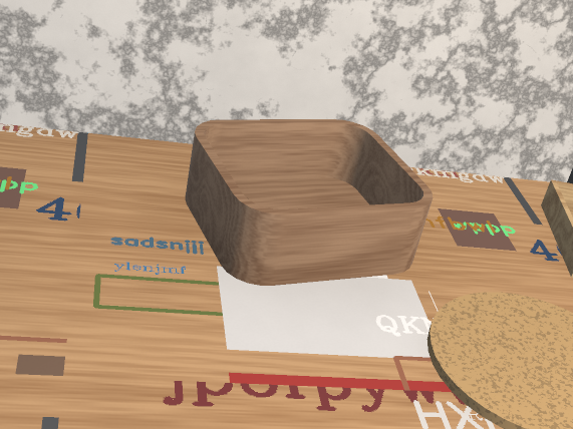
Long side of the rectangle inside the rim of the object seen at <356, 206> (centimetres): 8.2
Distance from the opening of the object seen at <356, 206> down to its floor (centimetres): 3.0
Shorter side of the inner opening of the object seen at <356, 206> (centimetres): 7.2
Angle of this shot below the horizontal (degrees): 30
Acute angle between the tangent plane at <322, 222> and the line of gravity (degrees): 0
